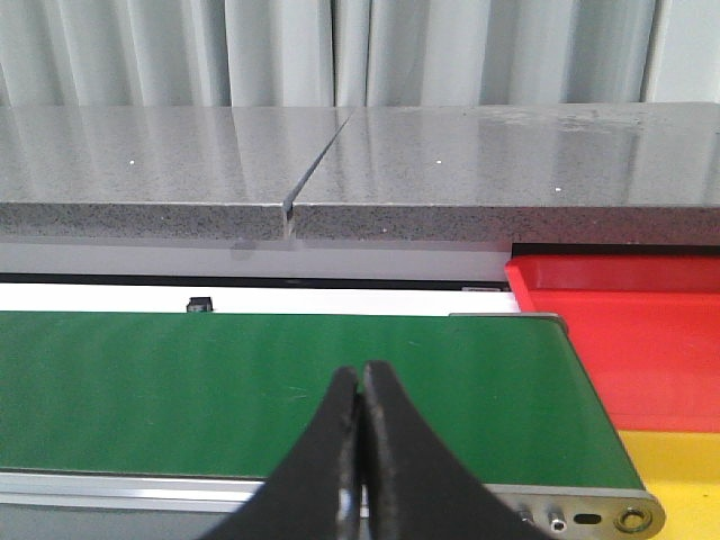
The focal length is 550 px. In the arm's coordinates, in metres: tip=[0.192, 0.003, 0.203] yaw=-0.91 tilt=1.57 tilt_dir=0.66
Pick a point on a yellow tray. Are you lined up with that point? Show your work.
Yellow tray: pixel (678, 464)
Spot straight below the gripper: below the image
Gap right in the image ≈ 0.183 m
Gap up in the image ≈ 0.168 m
Image right, in the arm's axes = (cos(yaw), sin(yaw)) = (cos(-0.91), sin(-0.91)) = (0.614, -0.790)
Image up, in the arm's axes = (-sin(yaw), cos(yaw)) = (0.790, 0.614)
Move = gap right × image right + gap up × image up = 0.183 × (0.614, -0.790) + 0.168 × (0.790, 0.614) = (0.245, -0.041) m
New position = tip + move = (0.192, 0.003) + (0.245, -0.041) = (0.437, -0.038) m
Distance to move = √(0.245² + (-0.041)²) = 0.248 m
Lined up (within 0.02 m)? 0.248 ≥ 0.02, so no
